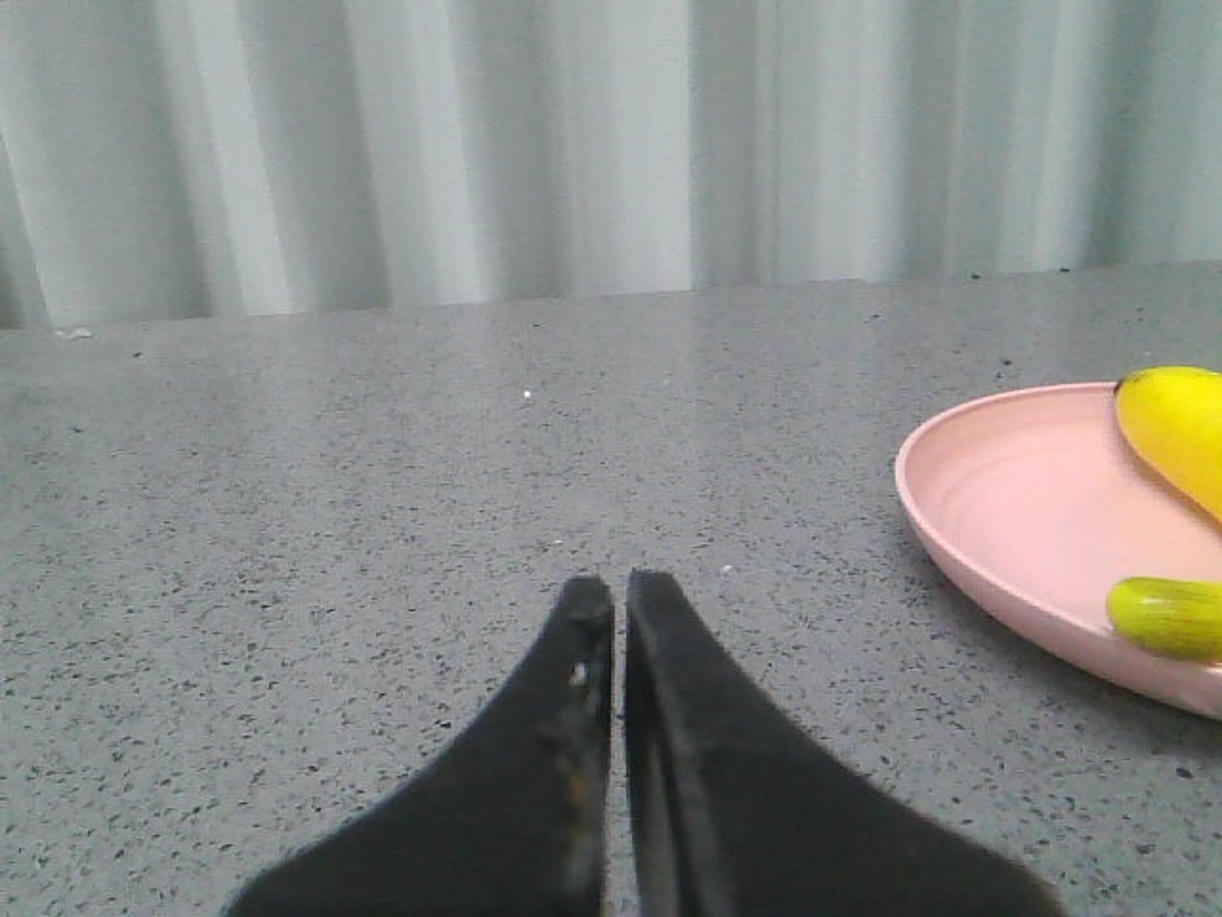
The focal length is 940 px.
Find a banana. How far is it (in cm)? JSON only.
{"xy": [1169, 616], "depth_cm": 21.0}
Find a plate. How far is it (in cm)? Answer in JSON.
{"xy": [1033, 505], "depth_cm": 34.2}
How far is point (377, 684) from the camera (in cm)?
27.1
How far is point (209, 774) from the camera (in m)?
0.241
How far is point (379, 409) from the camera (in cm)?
48.5
